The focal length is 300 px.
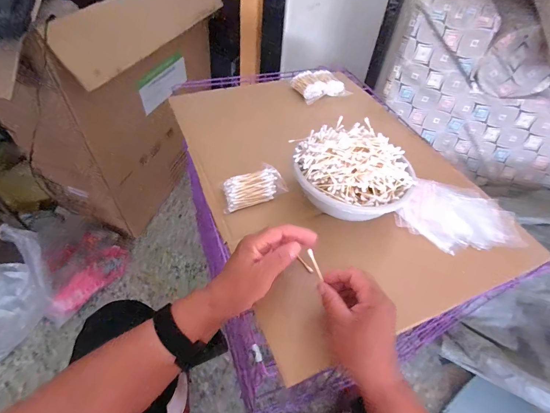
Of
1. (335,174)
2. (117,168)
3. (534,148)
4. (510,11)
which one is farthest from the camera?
(117,168)

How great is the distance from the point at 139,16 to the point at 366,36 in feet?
2.39

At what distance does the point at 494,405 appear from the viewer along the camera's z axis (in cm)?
85.1

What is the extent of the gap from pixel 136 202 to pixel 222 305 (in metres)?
0.85

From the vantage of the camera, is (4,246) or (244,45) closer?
(4,246)

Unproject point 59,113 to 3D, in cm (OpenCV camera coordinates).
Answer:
(-54.2, -23.2, 74.0)

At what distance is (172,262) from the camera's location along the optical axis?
3.497ft

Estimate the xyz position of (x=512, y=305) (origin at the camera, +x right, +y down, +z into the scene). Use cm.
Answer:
(61.8, 26.0, 77.4)

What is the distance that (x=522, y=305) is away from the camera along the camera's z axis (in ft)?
2.50

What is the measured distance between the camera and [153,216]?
1.09m

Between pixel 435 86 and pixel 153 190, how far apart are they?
0.95 metres

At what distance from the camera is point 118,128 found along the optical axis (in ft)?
3.02

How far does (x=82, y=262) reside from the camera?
0.89m

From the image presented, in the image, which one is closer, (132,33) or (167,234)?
(132,33)

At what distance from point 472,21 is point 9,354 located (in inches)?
55.74

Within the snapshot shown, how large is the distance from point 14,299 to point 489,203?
47.73 inches

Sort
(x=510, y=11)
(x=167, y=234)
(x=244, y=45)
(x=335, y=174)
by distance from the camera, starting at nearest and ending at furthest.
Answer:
(x=335, y=174) → (x=510, y=11) → (x=167, y=234) → (x=244, y=45)

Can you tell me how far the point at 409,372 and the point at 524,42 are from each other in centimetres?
89.8

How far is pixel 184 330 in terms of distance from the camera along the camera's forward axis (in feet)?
1.03

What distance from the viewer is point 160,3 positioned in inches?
36.46

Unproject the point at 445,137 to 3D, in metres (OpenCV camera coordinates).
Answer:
(0.483, -0.194, 0.859)

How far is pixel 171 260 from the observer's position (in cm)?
106.5

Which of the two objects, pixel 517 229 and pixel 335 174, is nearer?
pixel 335 174
